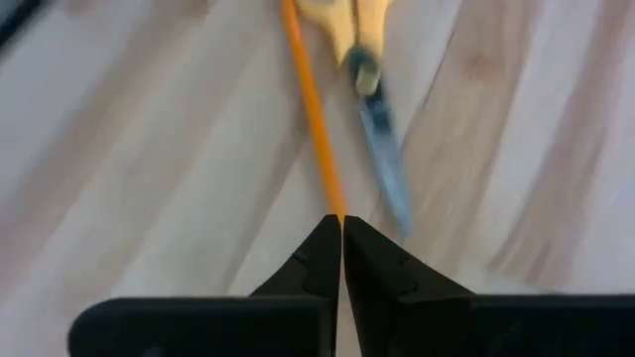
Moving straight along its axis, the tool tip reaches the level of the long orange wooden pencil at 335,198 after 3.3 cm.
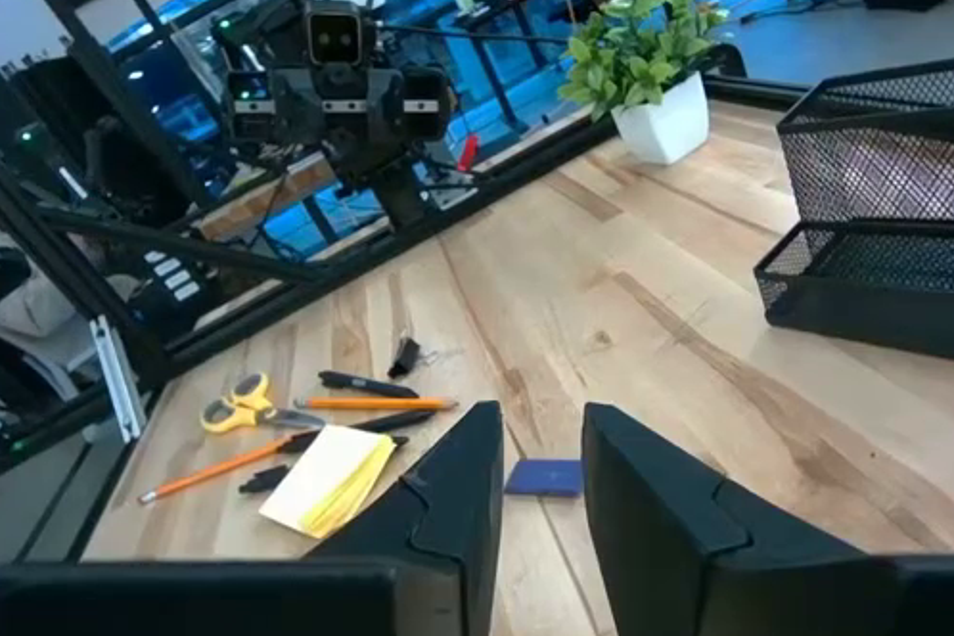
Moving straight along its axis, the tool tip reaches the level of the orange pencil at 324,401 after 36.5 cm.
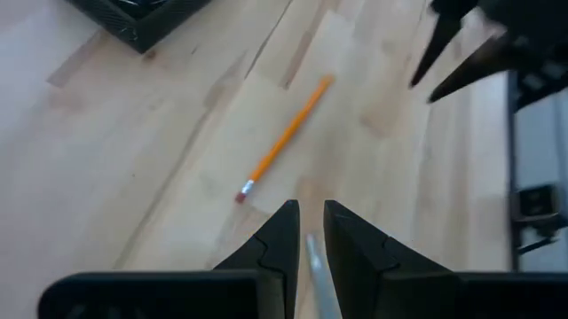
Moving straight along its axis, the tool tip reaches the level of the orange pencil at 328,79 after 29.1 cm.
